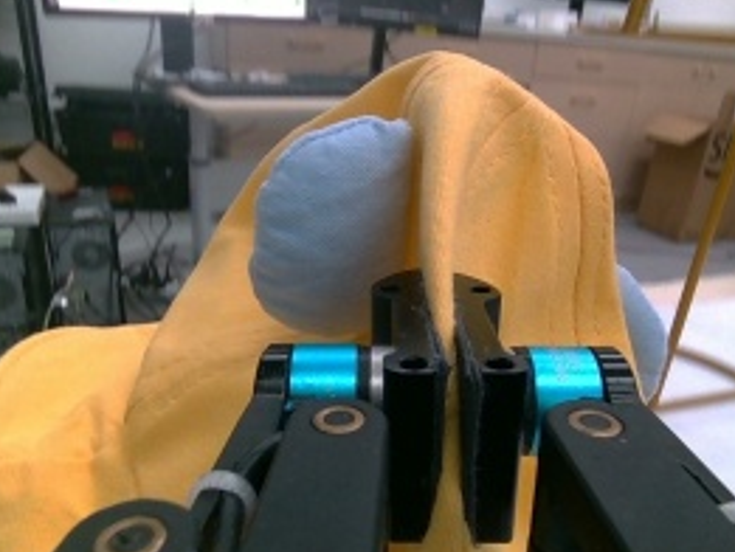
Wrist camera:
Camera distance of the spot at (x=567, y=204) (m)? 0.148 m
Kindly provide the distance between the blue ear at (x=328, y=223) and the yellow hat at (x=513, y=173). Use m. 0.047 m
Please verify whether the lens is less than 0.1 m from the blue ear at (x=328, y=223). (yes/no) no
